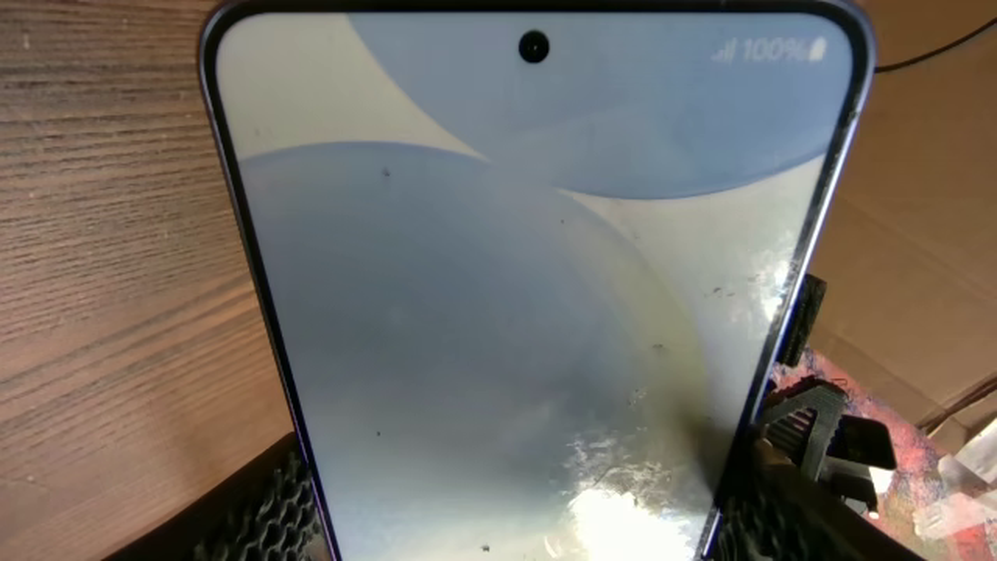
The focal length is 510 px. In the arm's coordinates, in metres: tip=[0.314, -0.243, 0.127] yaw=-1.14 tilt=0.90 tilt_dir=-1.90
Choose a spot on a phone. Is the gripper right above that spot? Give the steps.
Phone: pixel (535, 173)
Spot straight below the gripper: (494, 460)
Error right in the image ≈ 0.021 m
Error up in the image ≈ 0.052 m
Image right, in the arm's axes = (cos(yaw), sin(yaw)) = (cos(-1.14), sin(-1.14)) = (0.418, -0.909)
Image up, in the arm's axes = (-sin(yaw), cos(yaw)) = (0.909, 0.418)
Move = error right × image right + error up × image up = 0.021 × (0.418, -0.909) + 0.052 × (0.909, 0.418) = (0.056, 0.003) m
Target = tip + move = (0.314, -0.243) + (0.056, 0.003) = (0.370, -0.240) m
Distance to move = √(0.056² + 0.003²) = 0.056 m
Lined up (within 0.02 m)? 0.056 ≥ 0.02, so no
